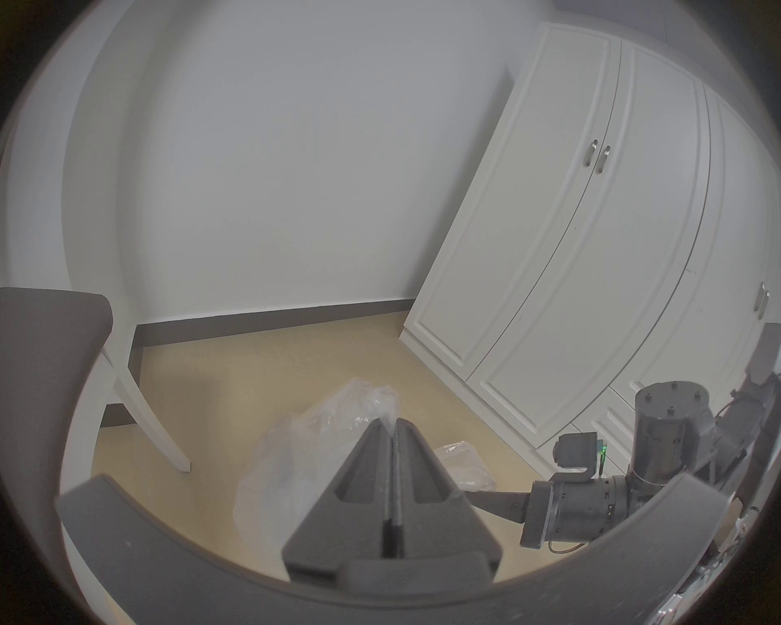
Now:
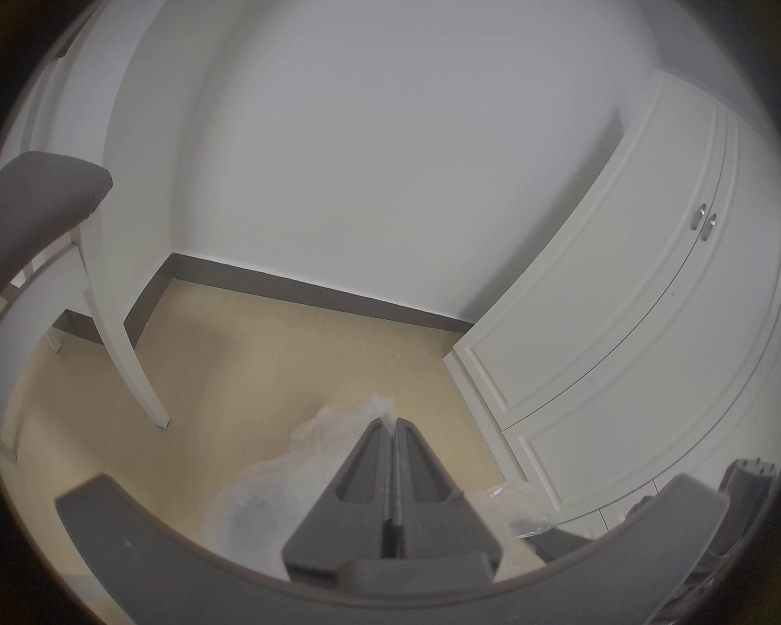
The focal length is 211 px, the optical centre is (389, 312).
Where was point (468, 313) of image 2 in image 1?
[409, 290]
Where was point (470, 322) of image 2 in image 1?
[412, 298]
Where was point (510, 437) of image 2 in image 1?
[473, 384]
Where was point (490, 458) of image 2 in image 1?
[464, 407]
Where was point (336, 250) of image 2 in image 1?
[276, 276]
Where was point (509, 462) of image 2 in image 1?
[481, 405]
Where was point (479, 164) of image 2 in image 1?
[378, 165]
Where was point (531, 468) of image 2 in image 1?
[500, 405]
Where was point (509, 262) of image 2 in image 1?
[432, 237]
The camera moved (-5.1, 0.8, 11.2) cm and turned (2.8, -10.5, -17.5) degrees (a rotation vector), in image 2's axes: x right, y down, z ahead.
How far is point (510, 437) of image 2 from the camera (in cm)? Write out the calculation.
In image 1: (473, 384)
Lens distortion: too large to triangulate
Depth by eye ≈ 60.9 cm
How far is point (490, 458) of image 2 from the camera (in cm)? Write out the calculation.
In image 1: (464, 407)
Lens distortion: too large to triangulate
Depth by eye ≈ 63.3 cm
